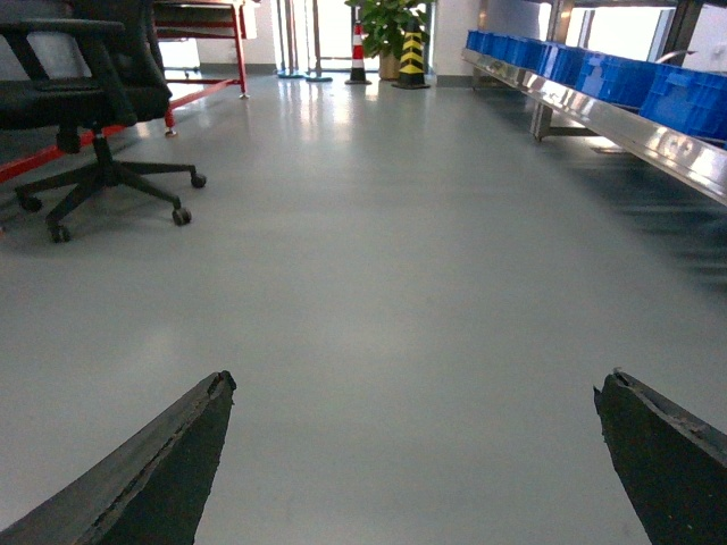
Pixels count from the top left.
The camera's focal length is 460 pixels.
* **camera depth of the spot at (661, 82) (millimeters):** 1358
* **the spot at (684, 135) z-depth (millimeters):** 1175
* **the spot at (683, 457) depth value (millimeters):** 74
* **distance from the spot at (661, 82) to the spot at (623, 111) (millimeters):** 128
